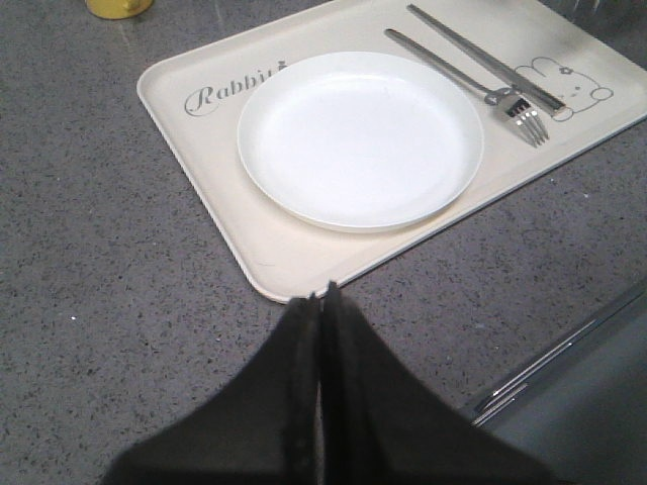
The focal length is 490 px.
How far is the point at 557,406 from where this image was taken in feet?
0.898

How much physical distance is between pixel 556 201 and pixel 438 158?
88mm

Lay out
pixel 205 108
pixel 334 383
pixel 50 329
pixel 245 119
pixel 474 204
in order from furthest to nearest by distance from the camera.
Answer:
pixel 205 108 > pixel 245 119 > pixel 474 204 > pixel 50 329 > pixel 334 383

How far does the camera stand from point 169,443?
6.3cm

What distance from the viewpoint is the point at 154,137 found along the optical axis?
398 millimetres

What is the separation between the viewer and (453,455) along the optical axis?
6.2 centimetres

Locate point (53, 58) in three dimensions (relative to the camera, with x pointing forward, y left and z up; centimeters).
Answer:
(46.0, 24.9, 14.9)

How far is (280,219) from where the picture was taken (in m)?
0.348

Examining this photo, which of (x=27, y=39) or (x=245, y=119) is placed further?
(x=27, y=39)

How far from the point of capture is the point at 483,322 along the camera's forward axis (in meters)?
0.303

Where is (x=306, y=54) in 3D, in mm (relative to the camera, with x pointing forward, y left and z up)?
(455, 16, 152)

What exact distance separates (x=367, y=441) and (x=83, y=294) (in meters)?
0.296

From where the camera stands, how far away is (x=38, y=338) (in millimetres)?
301

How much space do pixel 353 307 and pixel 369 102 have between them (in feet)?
1.061

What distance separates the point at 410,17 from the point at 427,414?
477 millimetres

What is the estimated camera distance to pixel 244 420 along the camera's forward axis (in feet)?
0.224

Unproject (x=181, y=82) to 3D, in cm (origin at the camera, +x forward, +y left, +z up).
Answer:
(43.4, 12.4, 12.0)

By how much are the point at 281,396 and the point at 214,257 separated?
0.266m

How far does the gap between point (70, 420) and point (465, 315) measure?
233mm

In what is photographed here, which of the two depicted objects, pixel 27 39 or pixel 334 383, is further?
pixel 27 39

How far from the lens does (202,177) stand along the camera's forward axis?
1.218 ft

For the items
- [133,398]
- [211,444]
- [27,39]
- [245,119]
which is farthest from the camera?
[27,39]

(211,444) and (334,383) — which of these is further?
(334,383)
